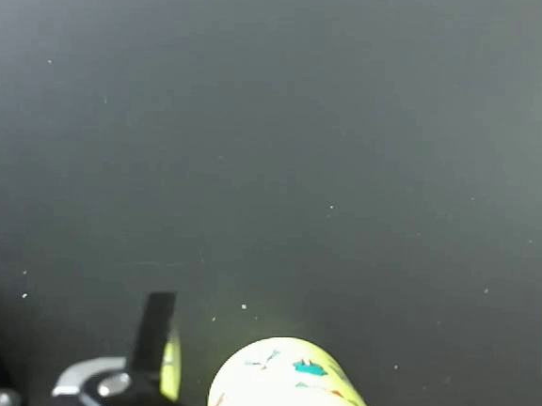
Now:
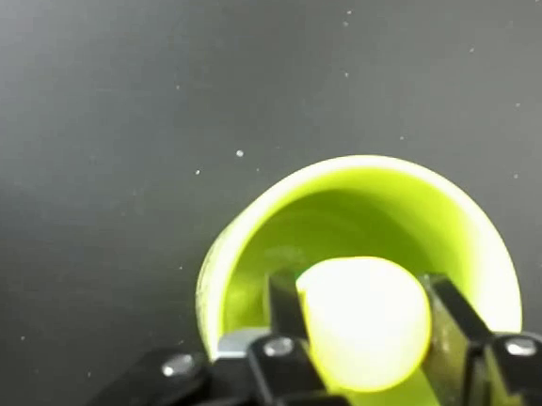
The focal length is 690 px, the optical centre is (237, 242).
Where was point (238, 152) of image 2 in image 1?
[242, 306]
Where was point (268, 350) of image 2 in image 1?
on the gripper
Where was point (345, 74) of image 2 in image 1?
[324, 251]
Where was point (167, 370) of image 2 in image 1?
on the gripper
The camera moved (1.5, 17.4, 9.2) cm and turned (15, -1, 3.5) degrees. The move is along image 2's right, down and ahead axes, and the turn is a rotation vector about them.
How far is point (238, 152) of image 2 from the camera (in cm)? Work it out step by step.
Same point in image 1: (242, 306)
Lens distortion: small
Corrected for the turn = (242, 306) rotated by (-15, 1, -3.5) degrees = (265, 496)
Disparity in y = 496 - 152 = 344 px
Pixels from centre = 496 - 242 = 254 px
Depth = (focal length × move down - pixels from centre × move ahead) / disparity = (690 × 17.4 - 254 × 9.2) / 344 = (12006 - 2336.8) / 344 = 9669.2 / 344 = 28.1 cm
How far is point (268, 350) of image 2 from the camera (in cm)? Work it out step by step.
Same point in image 1: it moves with the camera, so can't triangulate
Depth by eye ≈ 12.6 cm
